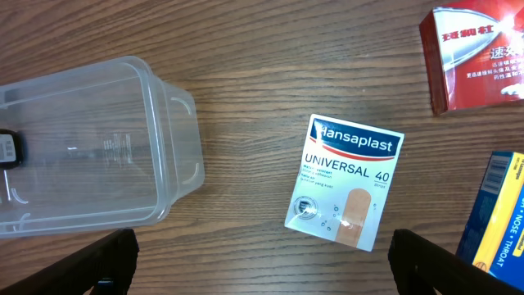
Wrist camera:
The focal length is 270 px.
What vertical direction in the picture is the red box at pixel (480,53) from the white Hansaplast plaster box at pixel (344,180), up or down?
up
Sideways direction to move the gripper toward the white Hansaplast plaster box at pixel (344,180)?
right
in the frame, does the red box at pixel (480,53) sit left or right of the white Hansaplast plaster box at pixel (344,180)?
right
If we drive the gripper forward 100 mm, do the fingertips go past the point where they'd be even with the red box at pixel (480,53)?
nope
